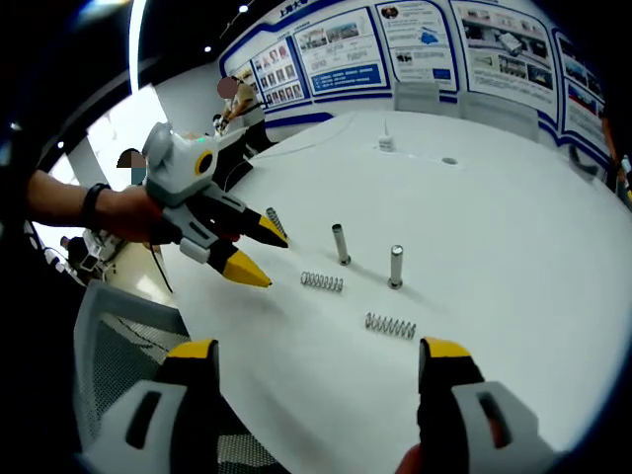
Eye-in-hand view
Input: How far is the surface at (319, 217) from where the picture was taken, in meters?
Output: 0.351 meters
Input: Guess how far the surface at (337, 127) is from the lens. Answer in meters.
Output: 0.787 meters
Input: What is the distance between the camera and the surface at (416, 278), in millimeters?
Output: 222 millimeters
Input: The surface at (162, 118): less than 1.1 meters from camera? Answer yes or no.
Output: no
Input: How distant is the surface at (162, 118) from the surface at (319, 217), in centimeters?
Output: 442.1 centimeters
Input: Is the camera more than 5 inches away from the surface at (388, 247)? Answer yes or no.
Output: yes
